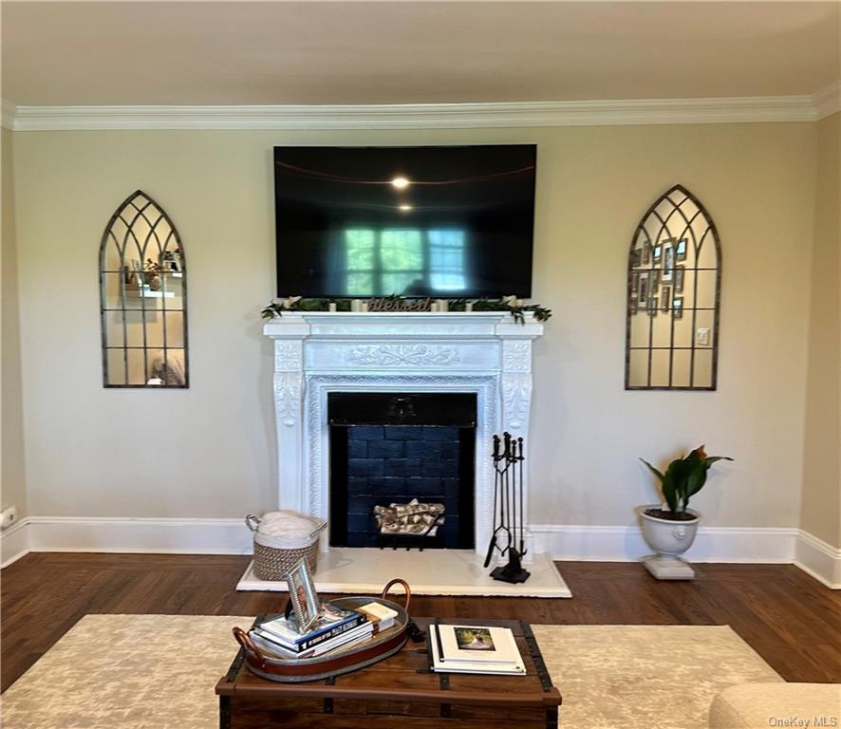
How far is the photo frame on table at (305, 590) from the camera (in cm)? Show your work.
Edge pixels: (294, 564), (311, 628)
Actual size ≈ 20.5 cm
Apparent size = √((311 − 294)² + (628 − 564)²) = 66 px
Focal length ≈ 610 px
Depth = focal length × actual size ÷ apparent size = 610 × 20.5 ÷ 66 = 189.5 cm
